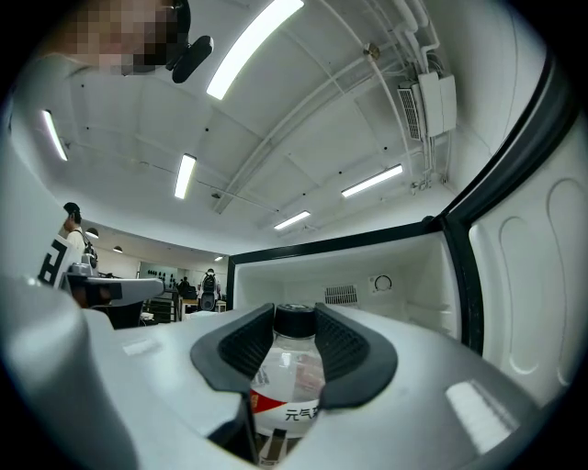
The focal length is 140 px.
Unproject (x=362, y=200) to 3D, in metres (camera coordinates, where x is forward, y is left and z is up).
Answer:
(3.681, -1.941, 0.957)

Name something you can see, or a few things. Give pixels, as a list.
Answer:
- clear drink bottle (292, 366)

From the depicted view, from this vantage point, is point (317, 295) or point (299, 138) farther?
point (299, 138)

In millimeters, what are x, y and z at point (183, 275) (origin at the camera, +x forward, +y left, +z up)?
(4537, 4437, -1674)

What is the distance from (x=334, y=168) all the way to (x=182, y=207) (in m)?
4.274

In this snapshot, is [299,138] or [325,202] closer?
[299,138]

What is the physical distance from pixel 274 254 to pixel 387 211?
13.370ft

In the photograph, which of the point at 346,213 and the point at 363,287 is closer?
the point at 363,287

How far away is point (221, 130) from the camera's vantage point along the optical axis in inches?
77.81

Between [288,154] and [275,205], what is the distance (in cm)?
181.8

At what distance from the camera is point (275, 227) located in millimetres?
4179

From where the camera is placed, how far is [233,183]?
3.014 metres

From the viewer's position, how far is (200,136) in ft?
6.502

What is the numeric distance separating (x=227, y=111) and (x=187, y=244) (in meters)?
3.459

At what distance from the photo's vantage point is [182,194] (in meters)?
2.218

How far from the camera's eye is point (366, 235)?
196 mm

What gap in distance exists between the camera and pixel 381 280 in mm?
333

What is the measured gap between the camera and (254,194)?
11.809ft
